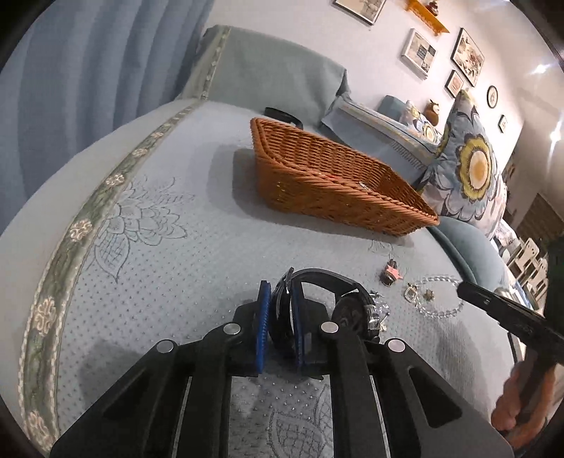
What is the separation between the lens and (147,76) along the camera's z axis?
0.462 meters

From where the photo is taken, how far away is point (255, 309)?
0.094 m

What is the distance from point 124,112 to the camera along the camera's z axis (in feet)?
1.434

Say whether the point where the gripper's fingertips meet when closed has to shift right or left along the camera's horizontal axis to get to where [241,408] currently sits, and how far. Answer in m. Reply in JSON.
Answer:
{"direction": "left", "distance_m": 0.021}

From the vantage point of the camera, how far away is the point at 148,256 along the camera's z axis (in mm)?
138

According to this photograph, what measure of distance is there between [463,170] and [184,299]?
0.614 m

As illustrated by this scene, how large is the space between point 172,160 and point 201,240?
0.155 m

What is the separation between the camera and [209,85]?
0.827 meters

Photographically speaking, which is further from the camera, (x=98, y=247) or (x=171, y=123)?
(x=171, y=123)

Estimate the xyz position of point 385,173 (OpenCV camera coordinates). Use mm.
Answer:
(208, -120, 387)

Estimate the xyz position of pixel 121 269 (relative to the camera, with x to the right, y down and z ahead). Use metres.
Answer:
(-0.113, 0.026, 0.120)

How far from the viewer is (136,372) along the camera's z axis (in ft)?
0.156

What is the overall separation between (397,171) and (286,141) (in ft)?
1.410

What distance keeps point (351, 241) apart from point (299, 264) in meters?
0.089

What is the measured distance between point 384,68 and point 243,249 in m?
1.597

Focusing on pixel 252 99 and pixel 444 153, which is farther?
pixel 252 99

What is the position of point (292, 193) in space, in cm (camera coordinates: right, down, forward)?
(1.0, -3.8, 20.9)

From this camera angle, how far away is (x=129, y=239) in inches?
5.56

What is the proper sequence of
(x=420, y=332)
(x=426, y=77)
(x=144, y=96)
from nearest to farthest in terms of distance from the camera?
(x=420, y=332), (x=144, y=96), (x=426, y=77)

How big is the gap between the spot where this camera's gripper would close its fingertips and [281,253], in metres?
0.061

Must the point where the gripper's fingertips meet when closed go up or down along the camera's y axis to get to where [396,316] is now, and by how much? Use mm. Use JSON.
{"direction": "down", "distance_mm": 45}

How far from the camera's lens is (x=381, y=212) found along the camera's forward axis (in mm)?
239

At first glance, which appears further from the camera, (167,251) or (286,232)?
(286,232)

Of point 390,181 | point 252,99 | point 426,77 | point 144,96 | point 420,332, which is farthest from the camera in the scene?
point 426,77

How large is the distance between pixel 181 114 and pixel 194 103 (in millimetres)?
293

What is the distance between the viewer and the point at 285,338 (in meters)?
0.113

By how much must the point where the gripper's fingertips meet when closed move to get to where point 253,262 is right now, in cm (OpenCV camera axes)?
(-2.2, -1.1, 4.0)
